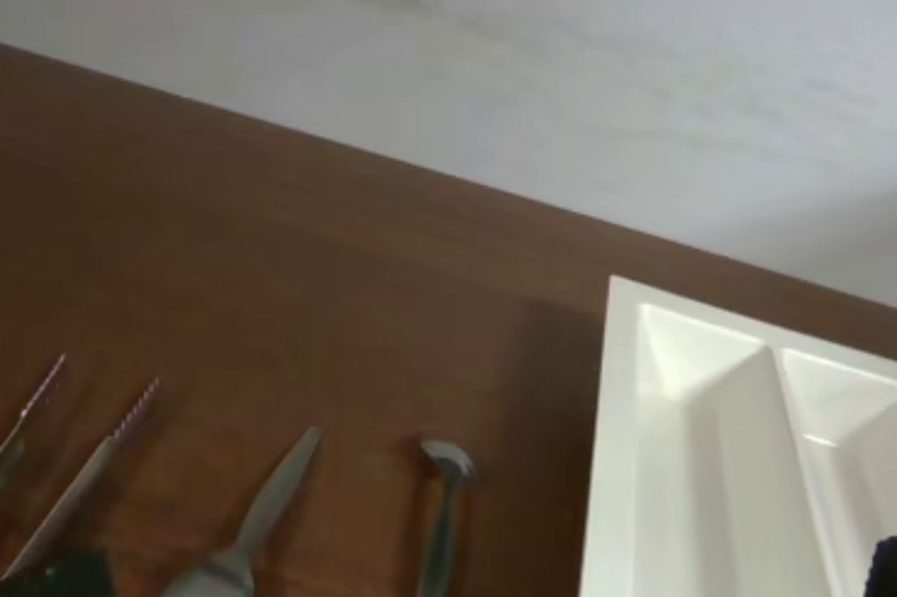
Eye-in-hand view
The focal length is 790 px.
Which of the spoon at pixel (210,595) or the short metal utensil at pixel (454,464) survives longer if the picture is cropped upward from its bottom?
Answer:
the short metal utensil
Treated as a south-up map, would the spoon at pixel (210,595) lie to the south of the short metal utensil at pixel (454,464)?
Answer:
no
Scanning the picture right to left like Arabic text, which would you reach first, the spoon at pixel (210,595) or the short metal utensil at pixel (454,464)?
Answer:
the short metal utensil
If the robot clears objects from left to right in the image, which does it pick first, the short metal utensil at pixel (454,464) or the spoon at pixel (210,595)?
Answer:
the spoon
